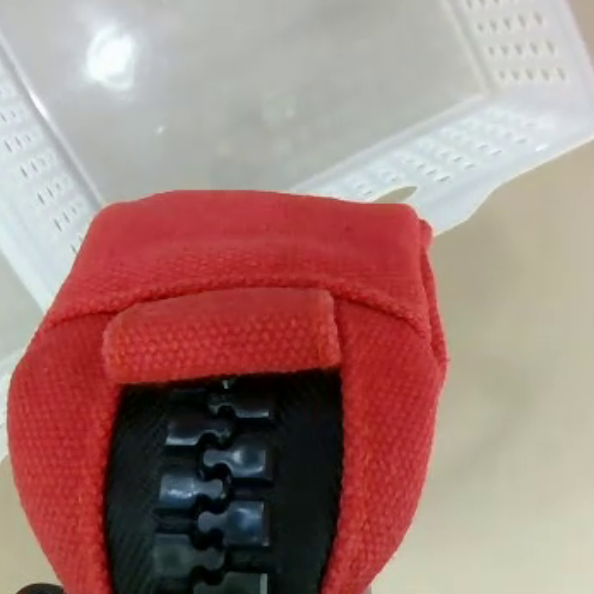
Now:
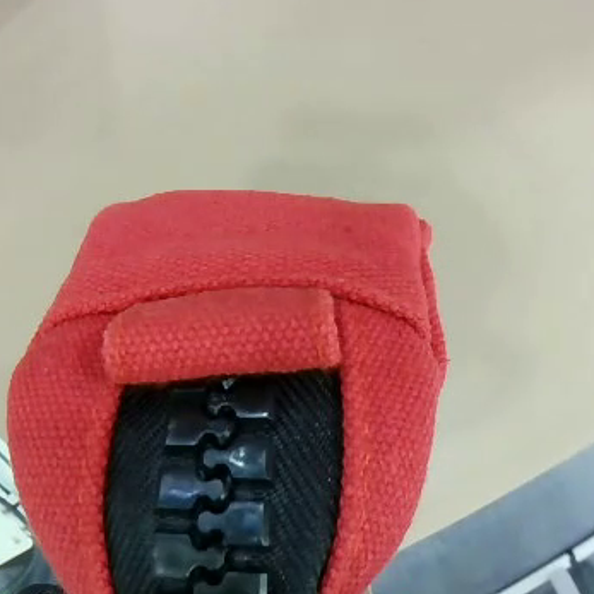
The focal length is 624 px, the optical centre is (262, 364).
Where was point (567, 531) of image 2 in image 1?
out of view
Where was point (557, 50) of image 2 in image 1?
[514, 483]
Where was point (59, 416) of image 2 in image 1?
on the gripper
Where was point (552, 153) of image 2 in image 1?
[489, 561]
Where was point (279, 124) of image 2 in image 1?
hidden
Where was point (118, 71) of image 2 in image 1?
hidden
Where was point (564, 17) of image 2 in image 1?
[529, 455]
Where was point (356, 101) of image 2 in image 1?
hidden
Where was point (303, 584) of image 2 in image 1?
on the gripper
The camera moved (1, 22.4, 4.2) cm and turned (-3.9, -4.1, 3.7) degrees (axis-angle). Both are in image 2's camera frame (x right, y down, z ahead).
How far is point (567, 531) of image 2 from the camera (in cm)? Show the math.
In image 1: out of view, so can't triangulate
Depth ≈ 176.1 cm
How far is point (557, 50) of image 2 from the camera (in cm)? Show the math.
In image 1: (514, 483)
Lens distortion: too large to triangulate
Depth ≈ 30.7 cm
